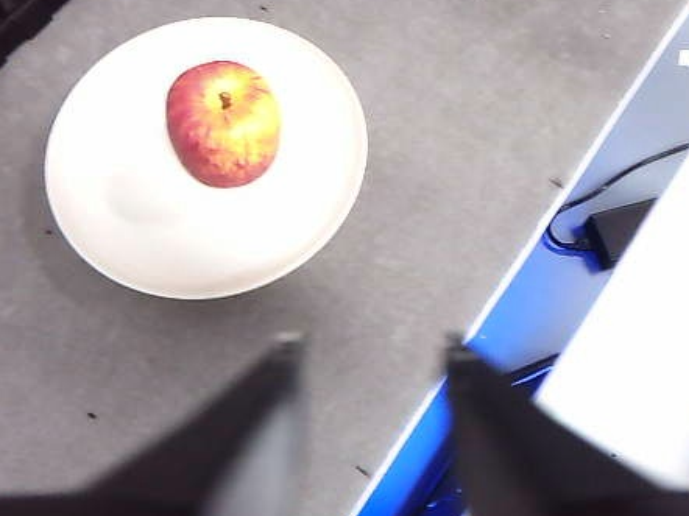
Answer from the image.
<question>The surface at [535, 109] is how far from the camera, in cm?</question>
<answer>48.6</answer>
<question>What's the camera's distance to the surface at [180, 287], in cm?</question>
<answer>43.8</answer>
<question>The surface at [669, 392] vs the surface at [502, 476]: is the first one nearer the camera? Answer yes or no.</question>
<answer>No.</answer>
<question>please estimate depth for the surface at [440, 166]
(Unit: cm)</question>
<answer>47.4</answer>
<question>Give me the range from the camera to the surface at [223, 28]. (Unit: cm)</question>
<answer>49.1</answer>
<question>For this image, is the surface at [225, 100] less than 20 cm away from the camera? Answer yes or no.</question>
<answer>No.</answer>
